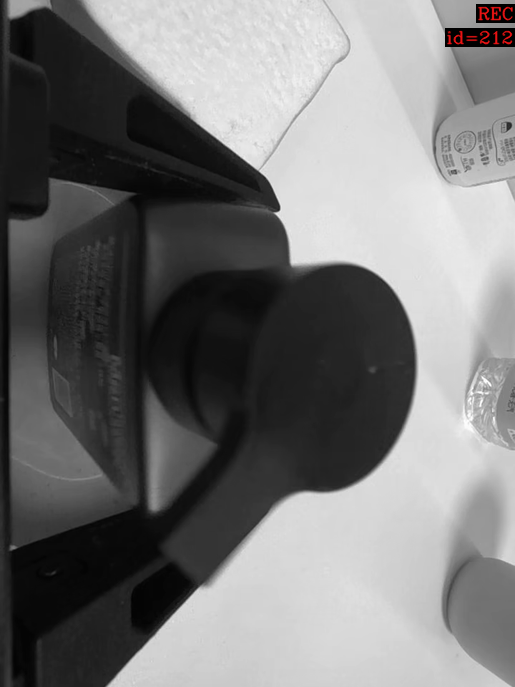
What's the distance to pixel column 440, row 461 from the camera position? approx. 12.7 inches
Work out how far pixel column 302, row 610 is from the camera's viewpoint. approx. 10.1 inches
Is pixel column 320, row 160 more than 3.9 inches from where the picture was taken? yes
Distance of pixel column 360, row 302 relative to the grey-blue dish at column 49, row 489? approx. 5.9 inches
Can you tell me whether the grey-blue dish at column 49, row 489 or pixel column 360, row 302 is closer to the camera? pixel column 360, row 302
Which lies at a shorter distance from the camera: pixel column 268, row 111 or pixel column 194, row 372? pixel column 194, row 372
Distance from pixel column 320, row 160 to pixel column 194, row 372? approx. 8.1 inches
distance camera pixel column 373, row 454 approx. 2.6 inches
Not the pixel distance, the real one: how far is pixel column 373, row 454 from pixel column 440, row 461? approx. 11.3 inches
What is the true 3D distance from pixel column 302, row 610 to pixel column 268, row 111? approx. 9.9 inches
